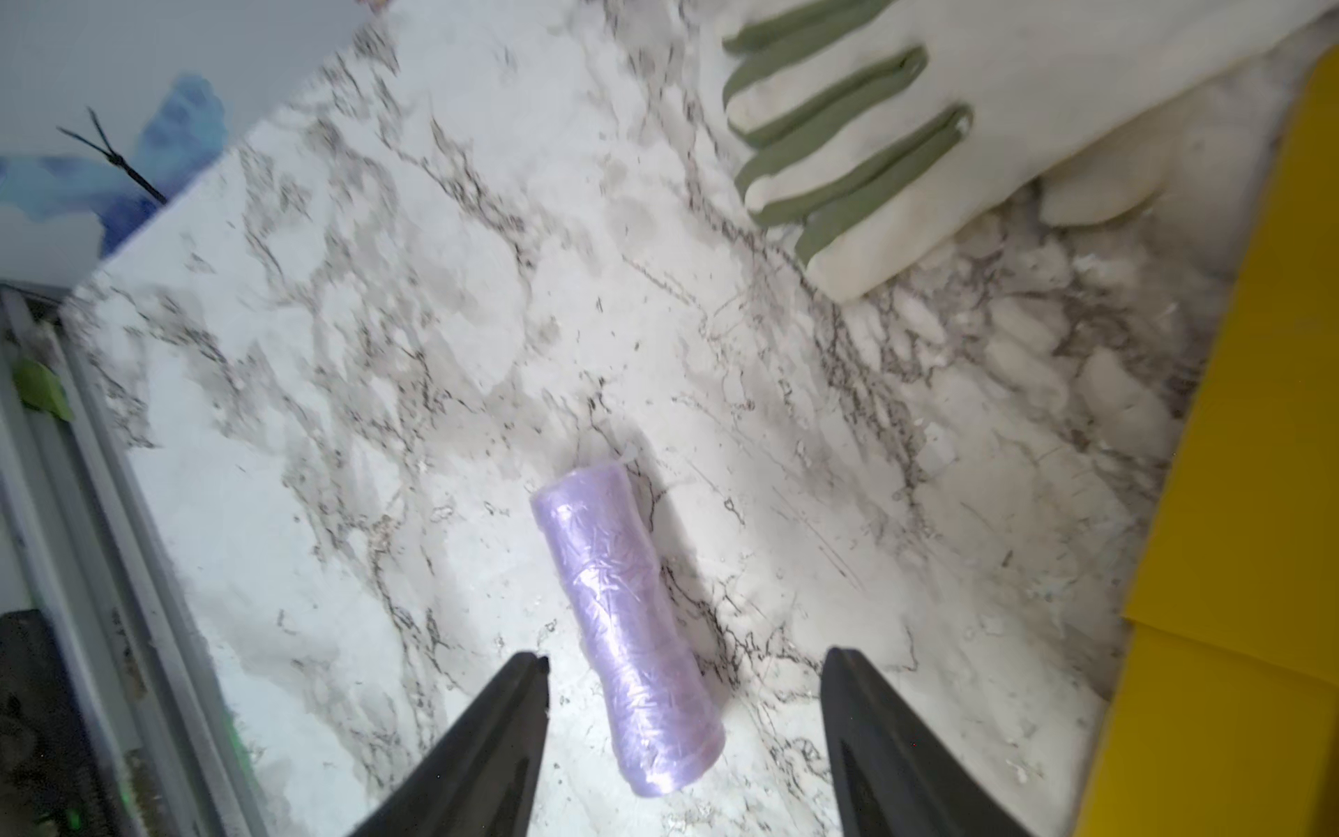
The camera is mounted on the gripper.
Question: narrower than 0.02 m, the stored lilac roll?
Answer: no

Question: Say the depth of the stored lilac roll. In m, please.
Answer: 0.15 m

